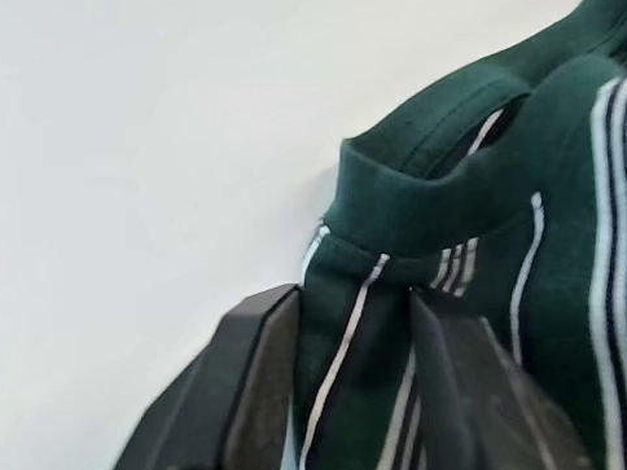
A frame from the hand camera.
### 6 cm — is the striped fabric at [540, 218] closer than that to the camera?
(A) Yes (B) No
B

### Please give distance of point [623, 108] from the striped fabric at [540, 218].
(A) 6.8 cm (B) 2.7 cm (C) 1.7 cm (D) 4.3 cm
B

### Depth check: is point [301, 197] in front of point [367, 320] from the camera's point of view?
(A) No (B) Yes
A

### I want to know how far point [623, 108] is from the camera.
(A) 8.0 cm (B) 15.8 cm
A

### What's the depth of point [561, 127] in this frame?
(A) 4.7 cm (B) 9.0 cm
B

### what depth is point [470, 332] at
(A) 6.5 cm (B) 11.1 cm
A

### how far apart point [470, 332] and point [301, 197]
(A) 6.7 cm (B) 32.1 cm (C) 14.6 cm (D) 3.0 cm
A

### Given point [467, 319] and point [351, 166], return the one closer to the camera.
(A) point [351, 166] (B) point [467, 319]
B

